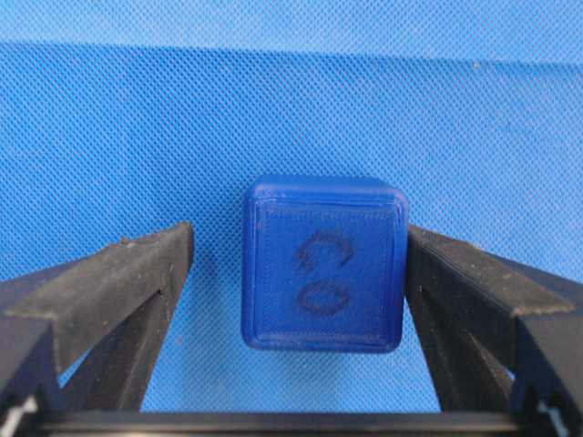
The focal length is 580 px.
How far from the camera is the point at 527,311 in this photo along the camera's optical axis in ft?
0.305

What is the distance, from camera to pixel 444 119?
0.177 meters

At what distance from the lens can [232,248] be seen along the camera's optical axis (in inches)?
7.18

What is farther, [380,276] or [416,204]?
[416,204]

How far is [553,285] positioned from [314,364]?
0.099 metres

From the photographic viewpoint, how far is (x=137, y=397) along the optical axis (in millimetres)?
129

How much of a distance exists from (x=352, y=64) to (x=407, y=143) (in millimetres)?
29

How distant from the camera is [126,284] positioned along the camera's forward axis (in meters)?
0.119

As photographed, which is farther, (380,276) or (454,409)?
(380,276)

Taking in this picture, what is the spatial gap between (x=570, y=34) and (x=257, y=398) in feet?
0.490

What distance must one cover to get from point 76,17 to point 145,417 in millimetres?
133

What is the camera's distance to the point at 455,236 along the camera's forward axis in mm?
182

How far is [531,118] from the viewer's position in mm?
177

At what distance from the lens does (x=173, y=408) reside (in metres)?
0.191

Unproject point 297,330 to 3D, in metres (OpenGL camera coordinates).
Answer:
(0.004, -0.029, -0.145)

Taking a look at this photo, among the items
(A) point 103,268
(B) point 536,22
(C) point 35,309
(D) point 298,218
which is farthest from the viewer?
(B) point 536,22

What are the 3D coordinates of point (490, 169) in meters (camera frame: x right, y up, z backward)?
(0.065, 0.014, -0.179)

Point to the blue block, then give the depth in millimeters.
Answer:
(323, 264), 143 millimeters
